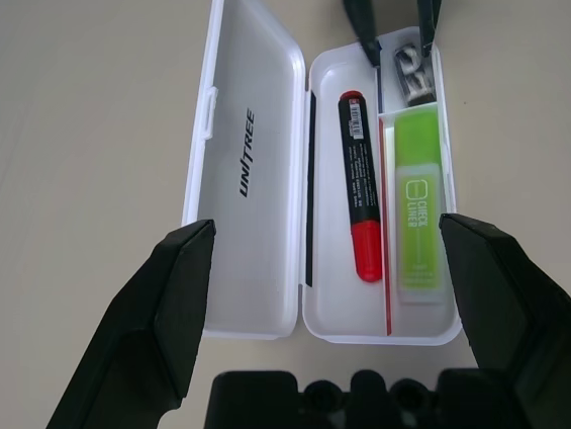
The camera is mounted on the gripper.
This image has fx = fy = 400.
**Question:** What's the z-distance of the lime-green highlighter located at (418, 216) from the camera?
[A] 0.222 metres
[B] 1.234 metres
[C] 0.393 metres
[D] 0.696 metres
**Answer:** A

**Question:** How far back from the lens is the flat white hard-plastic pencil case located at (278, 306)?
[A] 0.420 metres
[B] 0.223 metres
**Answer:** B

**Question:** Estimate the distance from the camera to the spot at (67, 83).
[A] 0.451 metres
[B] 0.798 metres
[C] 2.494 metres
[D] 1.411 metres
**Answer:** A

